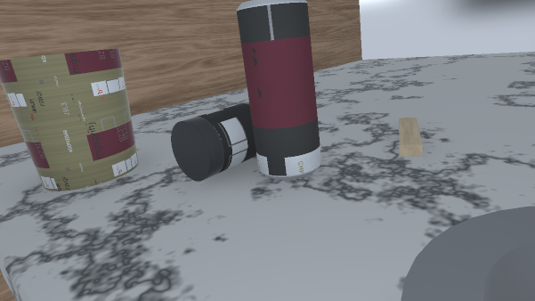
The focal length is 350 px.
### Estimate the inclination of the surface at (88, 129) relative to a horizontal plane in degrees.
About 87°

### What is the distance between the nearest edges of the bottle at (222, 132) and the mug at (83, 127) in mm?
About 57 millimetres

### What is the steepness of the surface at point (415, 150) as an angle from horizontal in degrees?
About 89°

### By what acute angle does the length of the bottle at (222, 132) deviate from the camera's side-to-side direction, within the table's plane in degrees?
About 47°

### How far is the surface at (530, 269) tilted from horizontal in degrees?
About 90°

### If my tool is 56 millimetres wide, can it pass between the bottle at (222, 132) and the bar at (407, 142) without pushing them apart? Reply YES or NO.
YES

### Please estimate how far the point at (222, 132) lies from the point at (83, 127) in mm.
About 120 millimetres

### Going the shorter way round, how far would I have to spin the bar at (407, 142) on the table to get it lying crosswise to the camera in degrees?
About 70°

